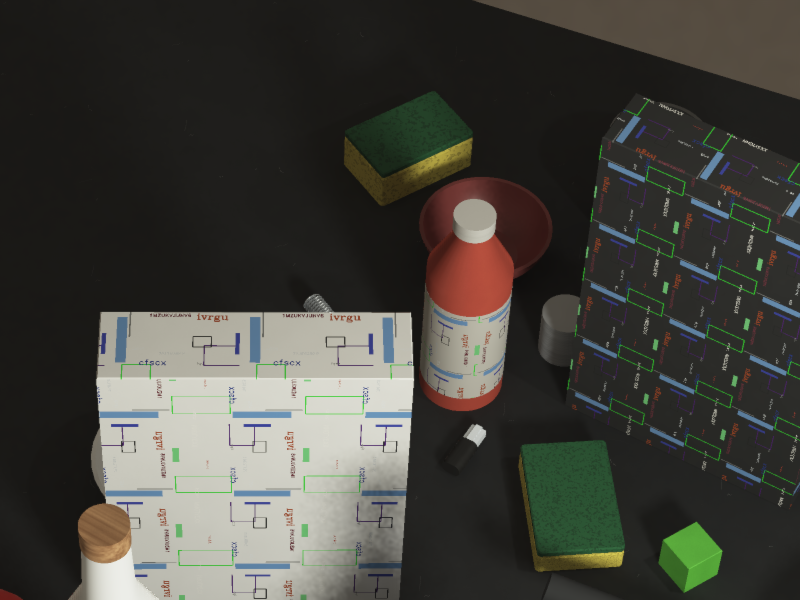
**Question:** Is the box at x=259, y=450 at less than 1.2m from the camera? (yes/no)
**Answer:** no

**Question:** Is the sponge at x=408, y=148 at less than 1.2m from the camera? (yes/no)
**Answer:** no

**Question:** Is the cube at x=690, y=557 at less than 3m from the camera? (yes/no)
**Answer:** yes

**Question:** Is the spot at pixel x=246, y=471 at less than 0.8m from the camera? (yes/no)
**Answer:** no

**Question:** Is the spot at pixel x=554, y=265 at less than 0.9m from the camera? (yes/no)
**Answer:** no

